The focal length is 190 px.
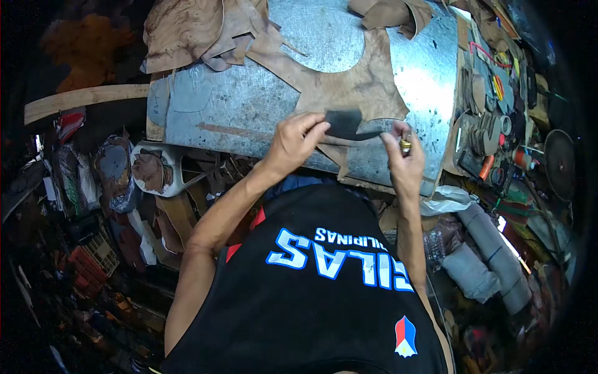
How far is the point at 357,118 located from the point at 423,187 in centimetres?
32.7

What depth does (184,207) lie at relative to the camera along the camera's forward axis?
46.22 inches

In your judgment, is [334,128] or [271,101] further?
[271,101]

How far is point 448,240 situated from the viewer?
1.247 m

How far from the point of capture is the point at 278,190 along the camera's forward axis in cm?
50.9

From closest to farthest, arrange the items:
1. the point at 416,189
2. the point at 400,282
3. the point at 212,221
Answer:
the point at 400,282
the point at 416,189
the point at 212,221

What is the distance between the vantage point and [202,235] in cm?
32.1

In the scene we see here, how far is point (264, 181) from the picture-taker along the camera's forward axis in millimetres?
312

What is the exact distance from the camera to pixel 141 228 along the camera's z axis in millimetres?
1153

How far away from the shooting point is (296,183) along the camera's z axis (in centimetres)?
51.5

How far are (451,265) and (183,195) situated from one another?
2278 millimetres

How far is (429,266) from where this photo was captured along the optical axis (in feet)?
4.405

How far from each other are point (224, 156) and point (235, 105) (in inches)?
38.42

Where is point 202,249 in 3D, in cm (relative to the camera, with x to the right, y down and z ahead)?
(-16.6, 11.2, 30.7)

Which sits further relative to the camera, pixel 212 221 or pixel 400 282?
pixel 212 221

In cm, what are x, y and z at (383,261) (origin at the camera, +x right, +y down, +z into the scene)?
(13.8, 11.3, 25.4)

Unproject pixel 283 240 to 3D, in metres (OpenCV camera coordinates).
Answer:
(-0.016, 0.083, 0.291)

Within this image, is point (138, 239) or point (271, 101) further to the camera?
point (138, 239)

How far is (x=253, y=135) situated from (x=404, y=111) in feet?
1.215

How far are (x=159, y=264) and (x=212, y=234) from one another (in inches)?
60.43

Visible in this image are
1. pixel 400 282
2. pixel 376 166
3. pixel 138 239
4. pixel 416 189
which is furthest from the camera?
pixel 138 239

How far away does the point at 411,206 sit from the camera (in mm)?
287

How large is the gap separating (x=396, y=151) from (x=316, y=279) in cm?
22.7
